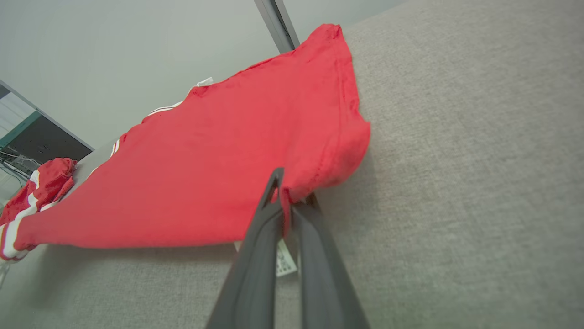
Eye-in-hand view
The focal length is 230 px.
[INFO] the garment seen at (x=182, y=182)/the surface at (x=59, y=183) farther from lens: The surface at (x=59, y=183).
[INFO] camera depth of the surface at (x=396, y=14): 11 inches.
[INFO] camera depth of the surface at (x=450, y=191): 5 inches.
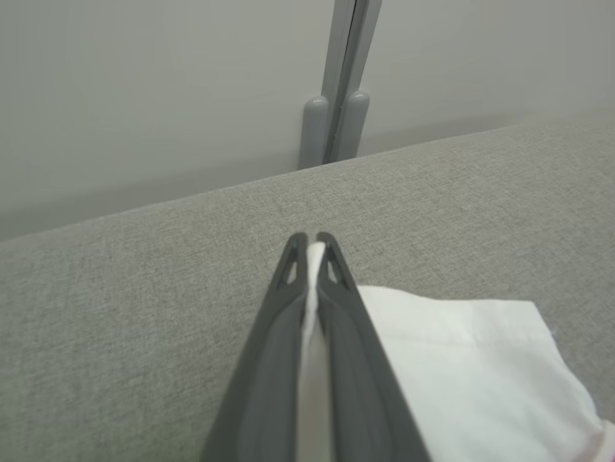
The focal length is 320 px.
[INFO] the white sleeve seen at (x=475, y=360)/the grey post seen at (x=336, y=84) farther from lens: The grey post.
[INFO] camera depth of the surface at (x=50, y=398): 4 inches.
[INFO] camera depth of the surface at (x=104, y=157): 16 inches.
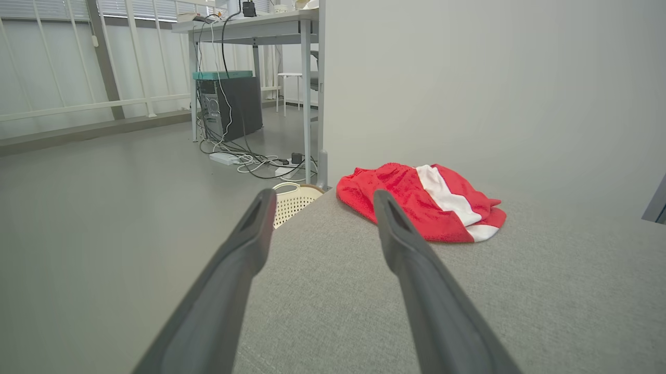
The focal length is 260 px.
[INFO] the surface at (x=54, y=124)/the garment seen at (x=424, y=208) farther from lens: The surface at (x=54, y=124).
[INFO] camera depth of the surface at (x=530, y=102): 25 inches.
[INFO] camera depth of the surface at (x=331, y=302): 10 inches.
